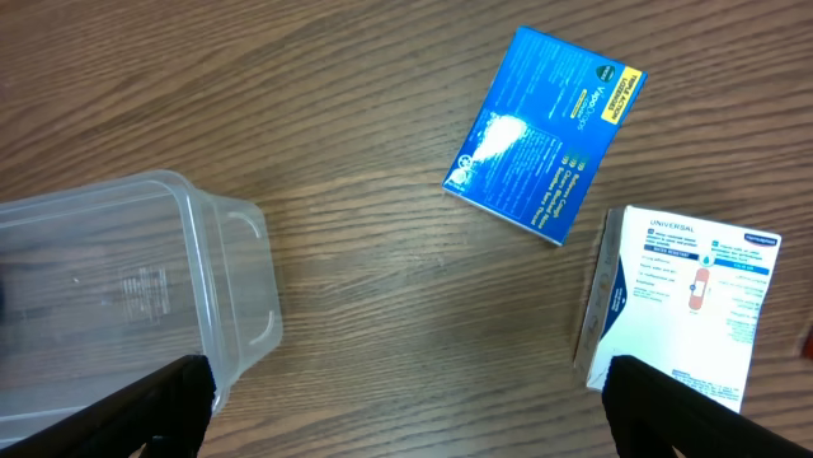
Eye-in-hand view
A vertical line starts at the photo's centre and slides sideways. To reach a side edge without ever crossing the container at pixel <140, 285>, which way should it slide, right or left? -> right
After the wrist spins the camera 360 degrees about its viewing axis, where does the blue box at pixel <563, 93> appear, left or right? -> right
